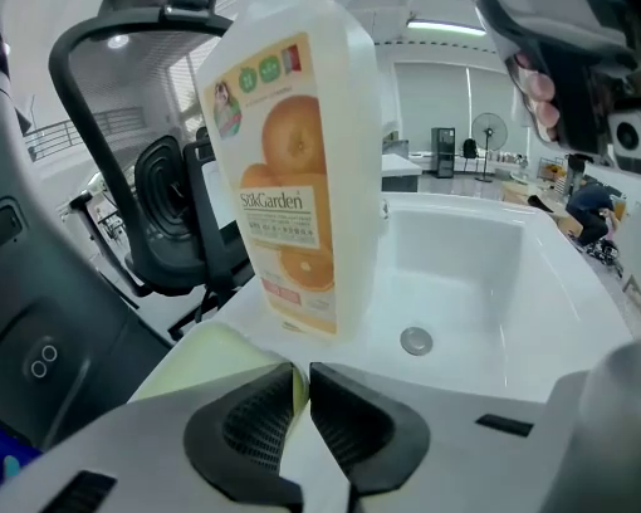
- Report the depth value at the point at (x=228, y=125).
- Roughly 10.0 centimetres.
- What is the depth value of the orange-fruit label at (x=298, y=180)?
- Roughly 10.3 centimetres.
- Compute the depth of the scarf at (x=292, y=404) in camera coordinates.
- Scarf not found.
